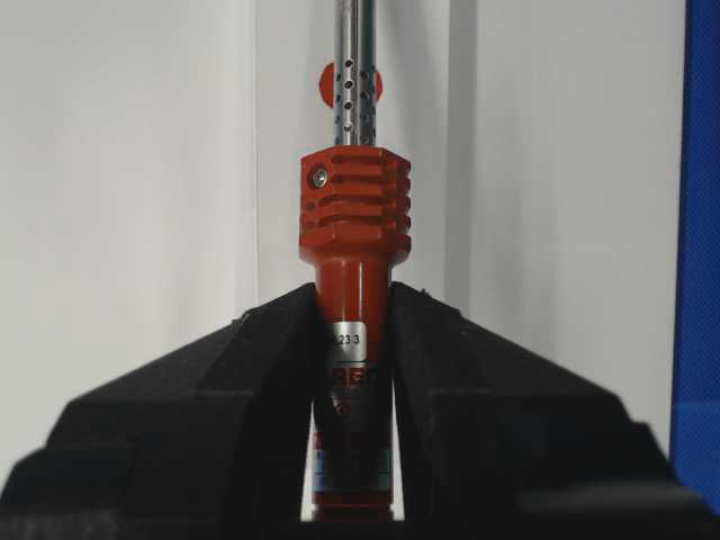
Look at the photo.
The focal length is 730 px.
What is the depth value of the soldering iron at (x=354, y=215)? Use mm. 147
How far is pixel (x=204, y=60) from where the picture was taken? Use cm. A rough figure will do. 21
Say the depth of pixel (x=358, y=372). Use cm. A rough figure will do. 15
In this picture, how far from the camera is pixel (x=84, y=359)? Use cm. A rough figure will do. 22
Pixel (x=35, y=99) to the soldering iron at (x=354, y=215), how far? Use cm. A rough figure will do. 12
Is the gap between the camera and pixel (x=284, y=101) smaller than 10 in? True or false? True
